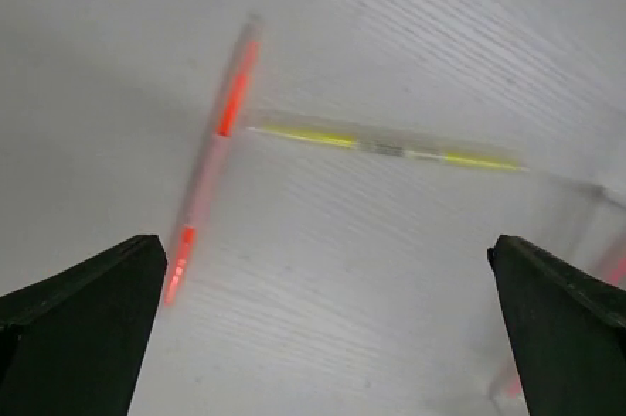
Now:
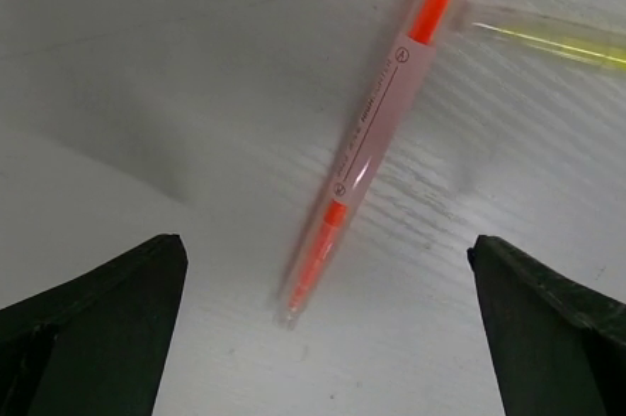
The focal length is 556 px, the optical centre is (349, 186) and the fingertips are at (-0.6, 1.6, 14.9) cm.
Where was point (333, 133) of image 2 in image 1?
[181, 188]
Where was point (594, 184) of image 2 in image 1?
[331, 207]
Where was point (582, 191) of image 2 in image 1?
[326, 212]
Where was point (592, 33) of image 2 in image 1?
[310, 127]
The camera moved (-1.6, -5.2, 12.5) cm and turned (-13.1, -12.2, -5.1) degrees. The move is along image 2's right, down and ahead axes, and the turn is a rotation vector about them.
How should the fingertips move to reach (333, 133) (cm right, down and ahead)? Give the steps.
Match in image 1: (181, 188)
Lens distortion: small
With the camera's turn undone = (181, 188) rotated by (13.1, 12.2, 5.1) degrees = (308, 51)
Shift in y = 51 - 133 = -82 px
Pixels from centre = 51 - 186 = -135 px
Depth = (focal length · move down - pixels from centre · move ahead) / shift = (556 · (-5.2) - (-135) · 12.5) / (-82) = (-2891.2 - (-1687.5)) / (-82) = -1203.7 / (-82) = 14.7 cm
Right of the camera = (x - centre x) · depth / focal length = (333 - 349) · 14.7 / 556 = -0.4 cm
Down from the camera = (y - centre y) · depth / focal length = (133 - 186) · 14.7 / 556 = -1.4 cm
From the fingertips = (right, down, depth) - fingertips = (-0.4, -1.4, 14.7) - (-0.6, 1.6, 14.9) = (0.2, -3.0, -0.2) cm
Is that point where the fingertips would close? no
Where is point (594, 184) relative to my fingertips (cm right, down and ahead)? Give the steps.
Match in image 1: (331, 207)
Lens distortion: small
With the camera's turn undone = (331, 207) rotated by (13.1, 12.2, 5.1) degrees = (456, 81)
Shift in x = 456 - 594 = -138 px
Pixels from centre = 456 - 349 = 107 px
Depth = (focal length · move right - pixels from centre · move ahead) / shift = (556 · (-1.6) - 107 · 12.5) / (-138) = (-889.6 - 1337.5) / (-138) = -2227.1 / (-138) = 16.1 cm
Right of the camera = (x - centre x) · depth / focal length = (594 - 349) · 16.1 / 556 = 7.1 cm
Down from the camera = (y - centre y) · depth / focal length = (184 - 186) · 16.1 / 556 = -0.1 cm
From the fingertips = (right, down, depth) - fingertips = (7.1, -0.1, 16.1) - (-0.6, 1.6, 14.9) = (7.7, -1.7, 1.2) cm
Is that point where the fingertips would close? no
